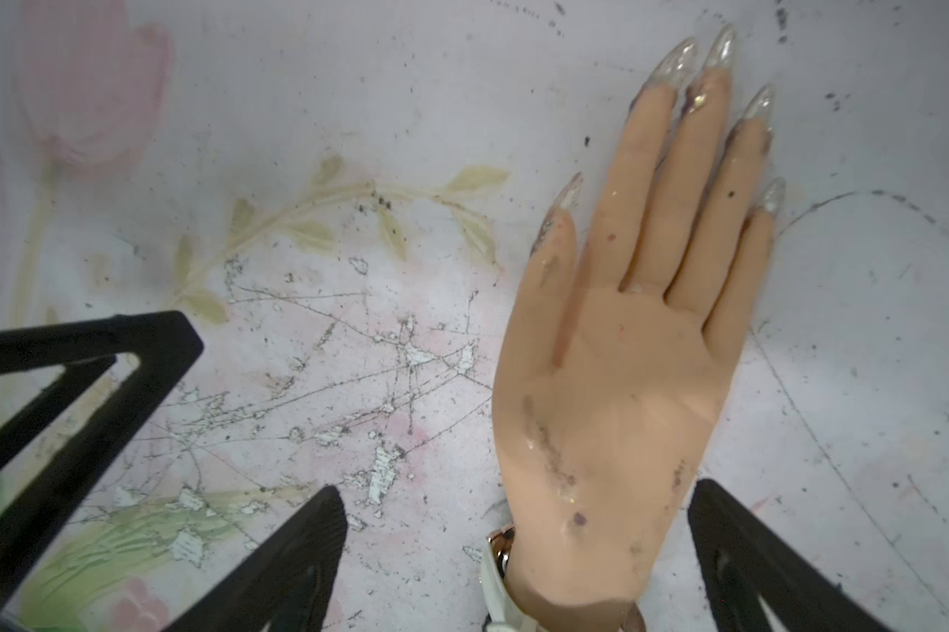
end effector line-up move for the white strap at <501, 612> - left: 0.2 inches; down: 2.8 inches
gripper approach distance the white strap at <501, 612> - 0.4 inches
